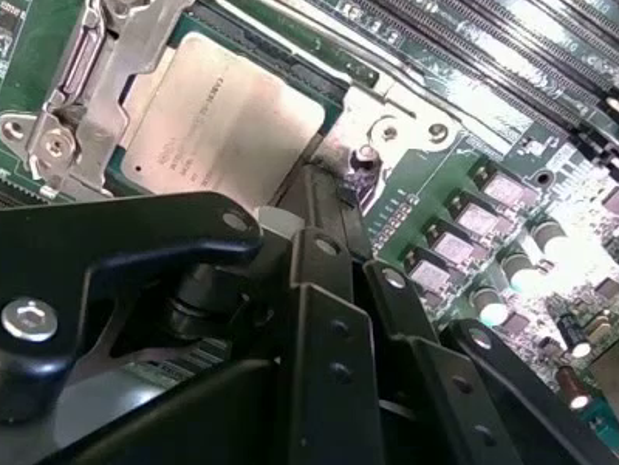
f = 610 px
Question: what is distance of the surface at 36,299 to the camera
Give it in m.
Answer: ~0.073m

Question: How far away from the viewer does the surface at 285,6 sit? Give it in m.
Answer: ~0.140m

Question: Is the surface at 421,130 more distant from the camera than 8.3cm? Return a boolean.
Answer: True

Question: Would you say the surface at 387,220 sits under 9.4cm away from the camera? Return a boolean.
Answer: False

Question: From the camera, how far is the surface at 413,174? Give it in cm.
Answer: ~16.4cm

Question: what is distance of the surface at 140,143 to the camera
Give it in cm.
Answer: ~15.0cm

